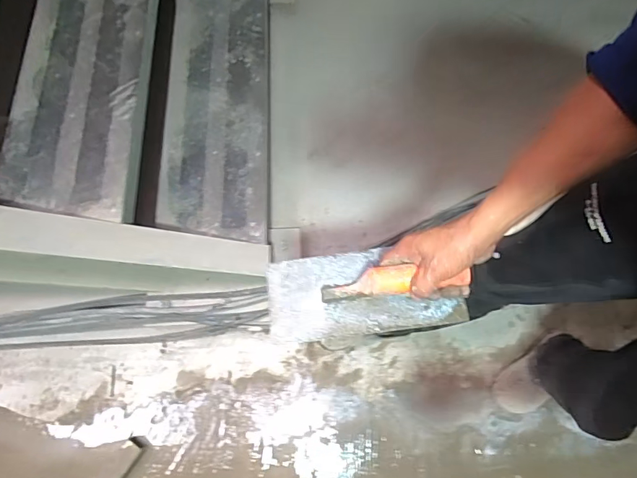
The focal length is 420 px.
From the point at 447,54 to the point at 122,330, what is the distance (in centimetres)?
135.5

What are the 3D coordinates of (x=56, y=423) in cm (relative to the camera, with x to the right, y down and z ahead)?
(-64.3, 45.2, 105.6)

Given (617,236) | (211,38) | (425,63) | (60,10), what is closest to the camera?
(617,236)

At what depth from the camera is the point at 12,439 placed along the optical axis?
104.8cm

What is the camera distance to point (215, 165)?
43.40 inches

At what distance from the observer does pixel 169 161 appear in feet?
3.655

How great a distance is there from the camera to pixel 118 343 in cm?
111.6

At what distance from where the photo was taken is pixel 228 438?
3.374 ft

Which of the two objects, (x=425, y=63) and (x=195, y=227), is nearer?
(x=195, y=227)

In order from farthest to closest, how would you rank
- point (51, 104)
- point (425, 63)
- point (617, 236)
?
point (425, 63), point (51, 104), point (617, 236)

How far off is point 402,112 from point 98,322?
3.712 ft

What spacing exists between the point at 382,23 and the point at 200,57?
2.279ft

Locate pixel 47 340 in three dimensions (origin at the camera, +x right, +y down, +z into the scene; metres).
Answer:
(-0.702, 0.263, 1.117)

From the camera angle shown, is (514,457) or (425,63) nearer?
(514,457)

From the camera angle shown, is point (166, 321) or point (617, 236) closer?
point (617, 236)

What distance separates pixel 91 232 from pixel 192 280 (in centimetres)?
29.9

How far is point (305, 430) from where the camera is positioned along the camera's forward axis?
3.401ft

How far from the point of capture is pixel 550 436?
1.025 metres

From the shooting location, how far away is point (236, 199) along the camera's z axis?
1067 mm

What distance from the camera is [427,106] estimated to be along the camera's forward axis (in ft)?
4.786

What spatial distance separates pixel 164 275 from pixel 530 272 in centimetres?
82.6

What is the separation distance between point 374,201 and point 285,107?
16.38 inches

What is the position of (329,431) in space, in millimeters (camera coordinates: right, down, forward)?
(27, 476, 1034)
